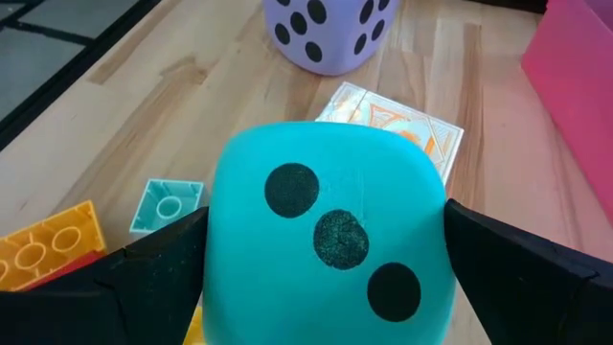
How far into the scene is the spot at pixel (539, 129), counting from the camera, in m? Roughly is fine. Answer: 0.16 meters
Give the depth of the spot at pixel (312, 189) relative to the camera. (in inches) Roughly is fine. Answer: 4 inches
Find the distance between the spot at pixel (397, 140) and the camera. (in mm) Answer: 102 millimeters
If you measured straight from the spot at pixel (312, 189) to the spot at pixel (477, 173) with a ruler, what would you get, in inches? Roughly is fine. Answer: 4 inches
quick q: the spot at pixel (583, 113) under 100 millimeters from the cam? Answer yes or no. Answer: no
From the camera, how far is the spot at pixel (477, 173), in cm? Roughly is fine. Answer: 15 centimeters
